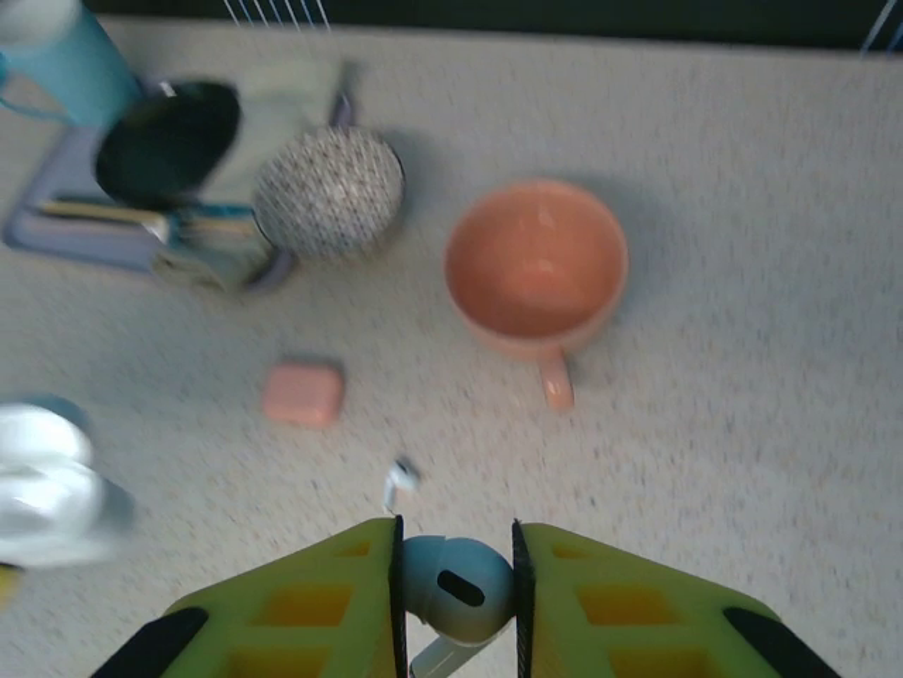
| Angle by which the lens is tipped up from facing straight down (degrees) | 25 |
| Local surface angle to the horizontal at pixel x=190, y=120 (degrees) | 3 |
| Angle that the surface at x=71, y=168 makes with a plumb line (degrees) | 89 |
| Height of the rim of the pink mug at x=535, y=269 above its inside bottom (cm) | 7.2 |
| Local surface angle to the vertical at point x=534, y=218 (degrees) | 13 |
